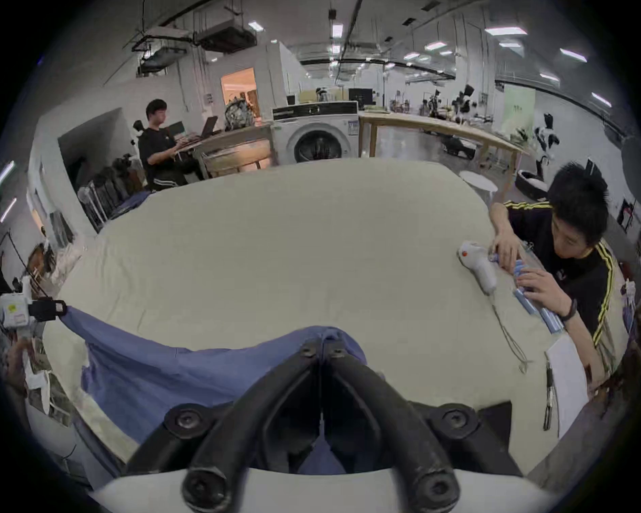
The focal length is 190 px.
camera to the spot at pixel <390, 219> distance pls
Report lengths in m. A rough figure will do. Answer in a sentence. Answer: Seen from the camera, the spot at pixel <390, 219> lies at a depth of 0.47 m.
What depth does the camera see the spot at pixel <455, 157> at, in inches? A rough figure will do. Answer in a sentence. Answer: The z-distance from the camera to the spot at pixel <455, 157> is 121 in.
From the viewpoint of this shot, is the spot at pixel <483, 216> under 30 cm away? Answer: nope
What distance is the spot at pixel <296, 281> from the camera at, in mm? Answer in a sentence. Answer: Along the camera's viewing axis, the spot at pixel <296, 281> is 359 mm out.
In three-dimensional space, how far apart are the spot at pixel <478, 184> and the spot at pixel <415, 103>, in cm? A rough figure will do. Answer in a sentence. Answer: The estimated distance from the spot at pixel <415, 103> to the spot at pixel <478, 184> is 718 cm.
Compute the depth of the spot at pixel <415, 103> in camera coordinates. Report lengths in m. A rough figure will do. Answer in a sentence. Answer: The spot at pixel <415, 103> has a depth from the camera of 5.16 m.
